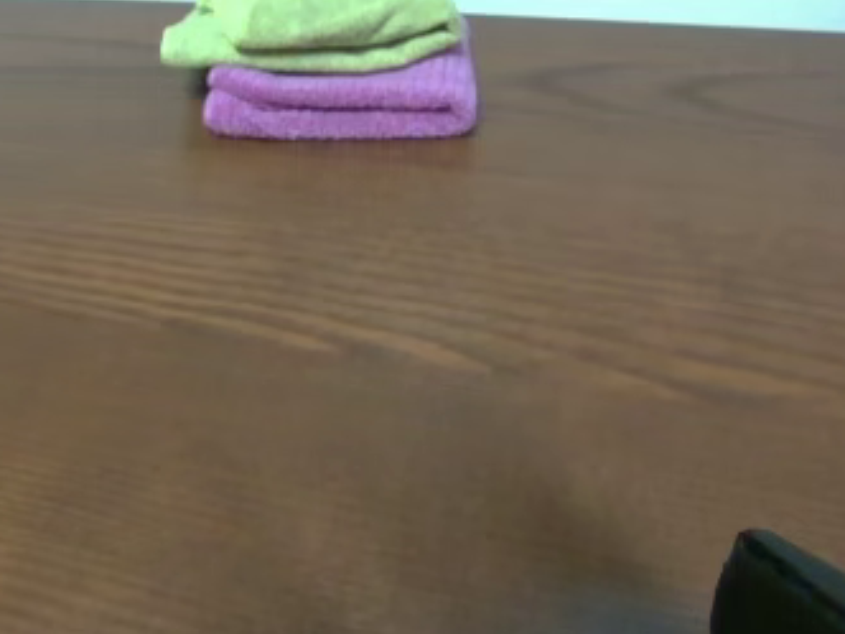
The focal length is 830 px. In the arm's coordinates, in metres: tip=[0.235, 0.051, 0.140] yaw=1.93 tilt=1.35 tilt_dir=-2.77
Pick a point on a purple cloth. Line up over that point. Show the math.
Purple cloth: at (411, 103)
Where the gripper would land: below the picture
Error right in the picture: about 0.038 m
Error up in the picture: about 0.348 m
Picture right, in the arm's axes = (cos(yaw), sin(yaw)) = (cos(1.93), sin(1.93)) = (-0.352, 0.936)
Picture up, in the arm's axes = (-sin(yaw), cos(yaw)) = (-0.936, -0.352)
Move = error right * picture right + error up * picture up = 0.038 * (-0.352, 0.936) + 0.348 * (-0.936, -0.352) = (-0.339, -0.087) m
New position = tip + move = (0.235, 0.051) + (-0.339, -0.087) = (-0.104, -0.036) m
Length of the move = sqrt((-0.339)^2 + (-0.087)^2) = 0.350 m
Lined up before moving (within 0.02 m)? 0.350 >= 0.02, so no
